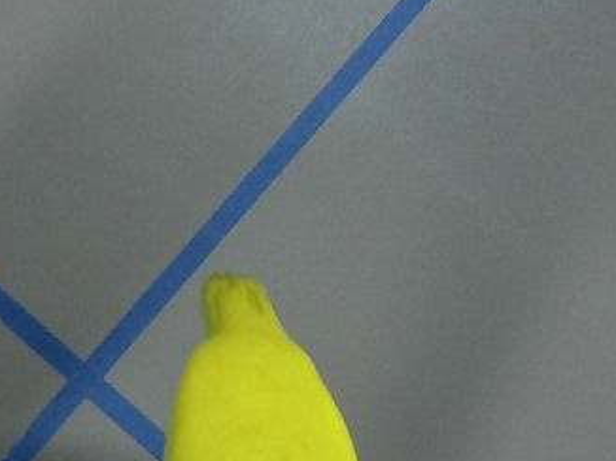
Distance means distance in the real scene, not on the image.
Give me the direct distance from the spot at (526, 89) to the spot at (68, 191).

approximately 7.9 in

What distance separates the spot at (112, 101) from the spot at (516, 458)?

approximately 8.8 in

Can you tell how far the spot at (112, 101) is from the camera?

approximately 14.0 in

